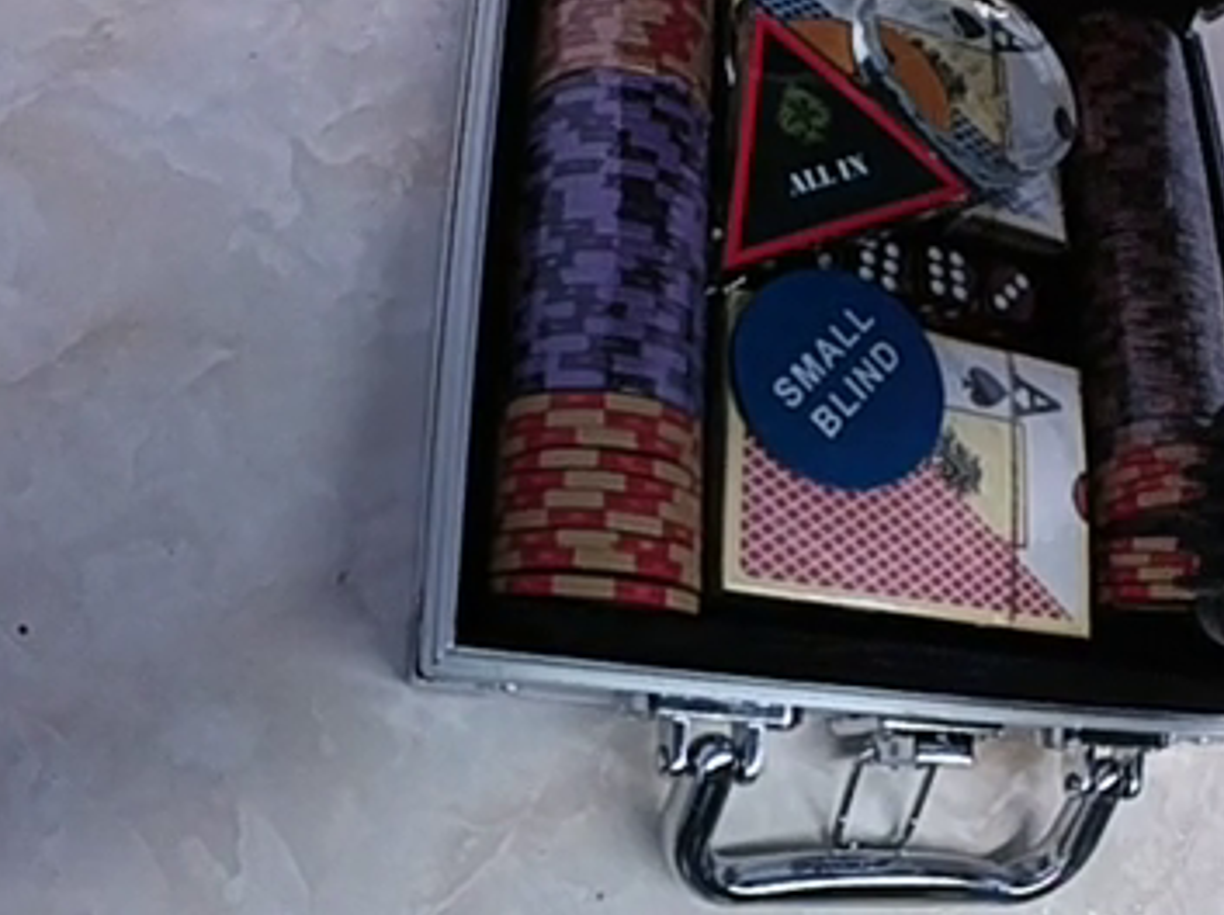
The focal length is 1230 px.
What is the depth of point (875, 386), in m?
0.24
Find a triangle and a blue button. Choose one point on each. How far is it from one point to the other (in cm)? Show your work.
Triangle: at (826, 171), depth ≈ 24.2 cm
Blue button: at (833, 369), depth ≈ 24.3 cm
Offset in the image plane ≈ 4.3 cm
Depth offset = 24.3 − 24.2 = 0.1 cm
Distance = √(offset in the image plane² + depth offset²) = √(4.3² + 0.1²) = 4.3 cm
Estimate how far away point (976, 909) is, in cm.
26.7
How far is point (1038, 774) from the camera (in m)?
0.28
